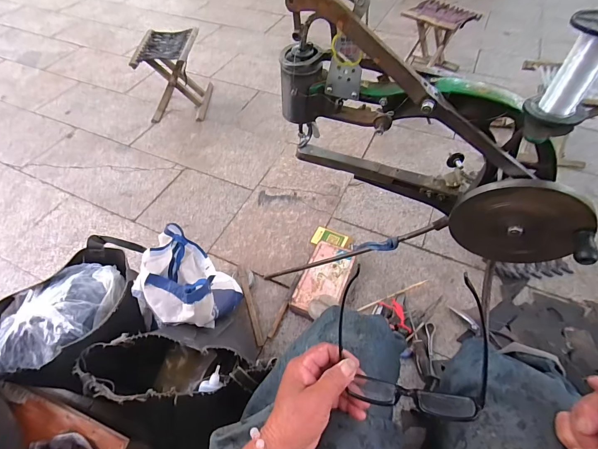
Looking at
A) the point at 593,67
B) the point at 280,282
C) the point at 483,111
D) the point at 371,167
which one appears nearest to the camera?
the point at 593,67

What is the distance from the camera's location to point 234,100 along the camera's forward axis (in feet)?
4.530

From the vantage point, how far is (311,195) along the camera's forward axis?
3.589ft

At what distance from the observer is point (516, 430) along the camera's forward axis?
0.339m

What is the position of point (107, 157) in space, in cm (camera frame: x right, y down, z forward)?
(-70.9, -24.6, 116.2)

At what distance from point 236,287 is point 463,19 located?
4.455 feet

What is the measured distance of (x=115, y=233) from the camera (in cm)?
97.2

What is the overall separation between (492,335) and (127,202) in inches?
43.45

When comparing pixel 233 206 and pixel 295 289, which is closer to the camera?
pixel 295 289

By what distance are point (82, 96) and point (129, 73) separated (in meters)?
0.241

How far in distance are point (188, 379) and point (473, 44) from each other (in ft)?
6.102

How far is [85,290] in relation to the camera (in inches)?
24.02

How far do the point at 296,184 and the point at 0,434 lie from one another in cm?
92.2

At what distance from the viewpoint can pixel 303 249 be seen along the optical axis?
38.27 inches

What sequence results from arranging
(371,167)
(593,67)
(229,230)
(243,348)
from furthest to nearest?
(229,230) → (243,348) → (371,167) → (593,67)

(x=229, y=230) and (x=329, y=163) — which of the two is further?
(x=229, y=230)

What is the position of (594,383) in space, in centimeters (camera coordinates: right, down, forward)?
(26.7, 14.5, 30.7)

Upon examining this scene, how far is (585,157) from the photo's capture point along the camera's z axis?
1.078m

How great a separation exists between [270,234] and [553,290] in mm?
749

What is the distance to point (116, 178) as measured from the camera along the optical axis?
1.105 m

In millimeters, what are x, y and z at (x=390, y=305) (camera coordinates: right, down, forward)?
(232, 209, 841)

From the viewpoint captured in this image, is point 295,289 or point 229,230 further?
point 229,230

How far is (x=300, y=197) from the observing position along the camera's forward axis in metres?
1.089
